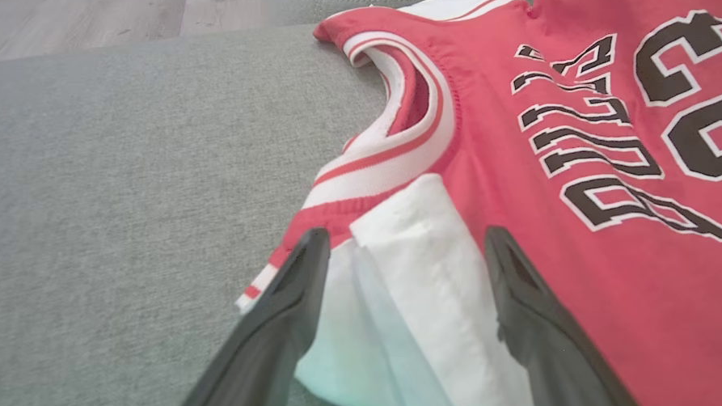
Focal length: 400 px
<question>What's the range from the camera to the jersey at column 679, row 222 (meters)? Roughly is fine.</question>
<answer>0.14 m</answer>
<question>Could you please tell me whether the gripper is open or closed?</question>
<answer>The gripper is open.</answer>
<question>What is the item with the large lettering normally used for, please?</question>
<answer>Wearing, often for sports</answer>
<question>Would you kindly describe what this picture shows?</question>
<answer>A gripper is positioned over a white and pale teal cloth beside a red sleeveless jersey with black and white lettering, on a grey fabric surface.</answer>
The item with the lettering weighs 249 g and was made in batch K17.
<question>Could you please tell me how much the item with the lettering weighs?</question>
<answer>249 g</answer>
